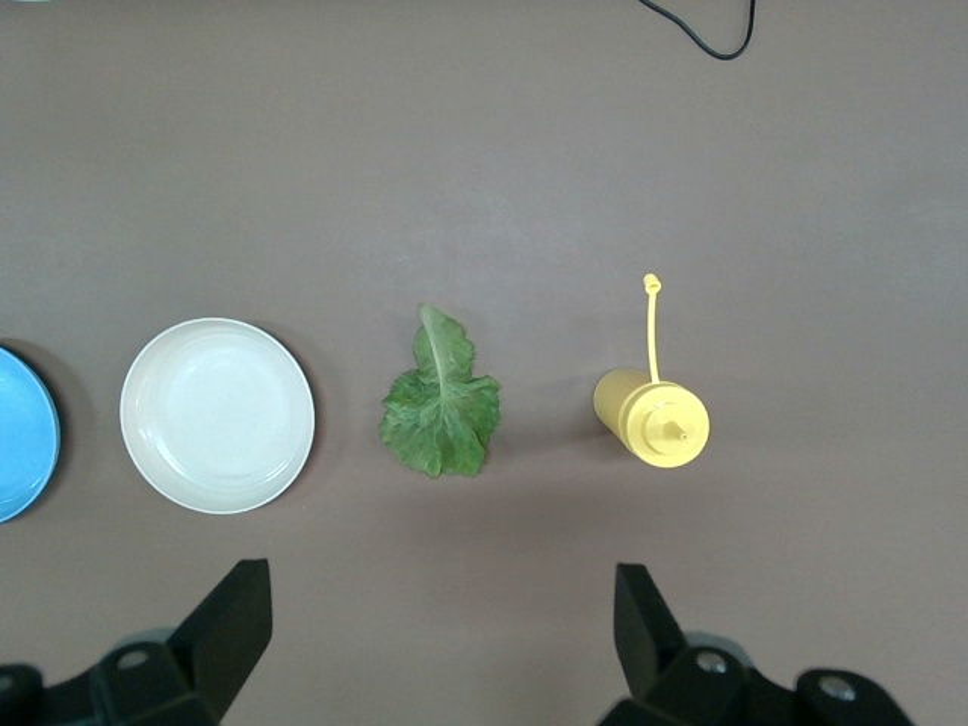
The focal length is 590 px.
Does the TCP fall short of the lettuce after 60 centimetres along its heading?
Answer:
No
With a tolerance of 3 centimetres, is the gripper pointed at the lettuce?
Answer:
No
